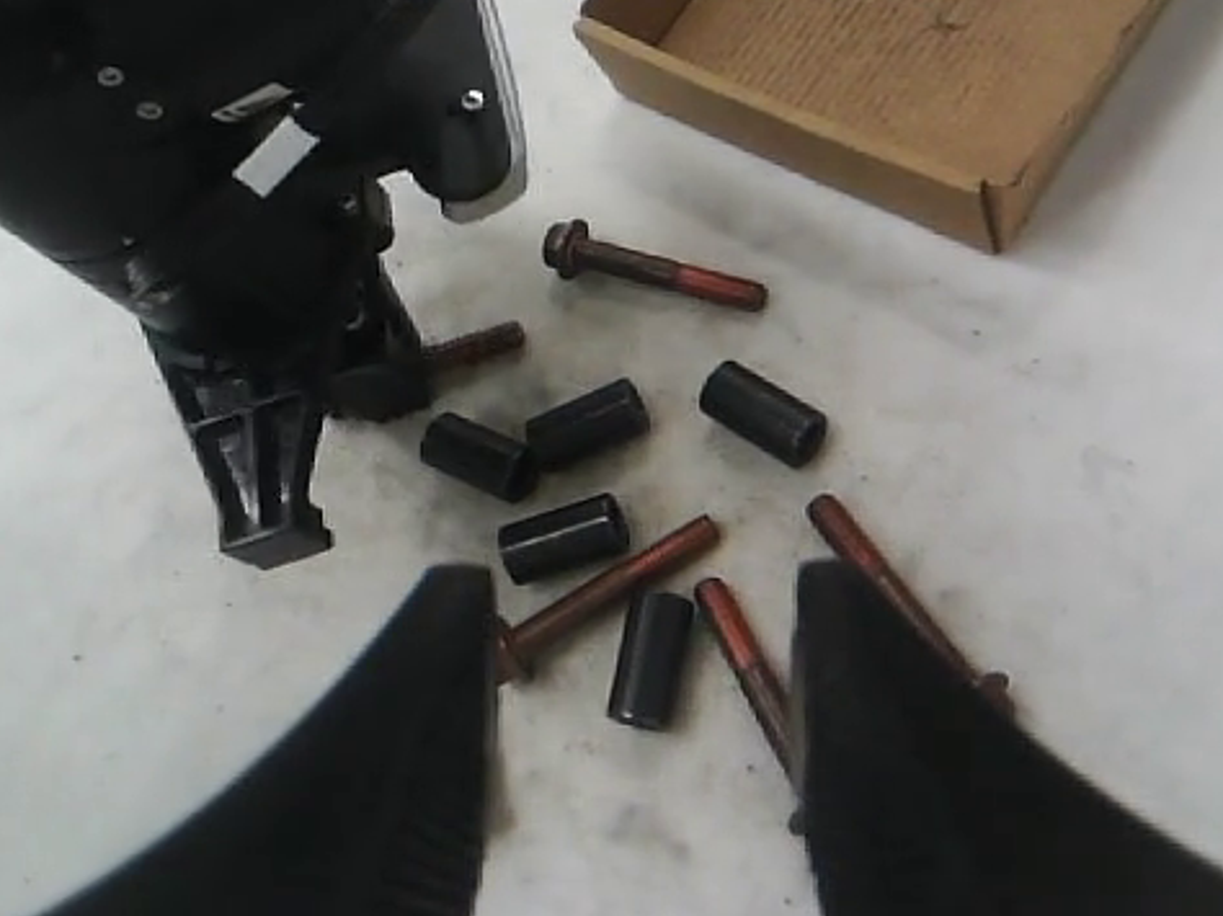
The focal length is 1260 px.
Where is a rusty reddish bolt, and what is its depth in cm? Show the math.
Position in the image: (832, 519)
Opposite edges: (813, 501), (1013, 710)
Size in pixels = √((1013 - 813)² + (710 - 501)²) = 289 px
Real size ≈ 7.2 cm
Depth = focal length · real size / size in pixels = 1260 · 7.2 / 289 = 31.4 cm
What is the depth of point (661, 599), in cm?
34.4
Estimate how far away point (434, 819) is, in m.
0.087
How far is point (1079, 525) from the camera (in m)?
0.331
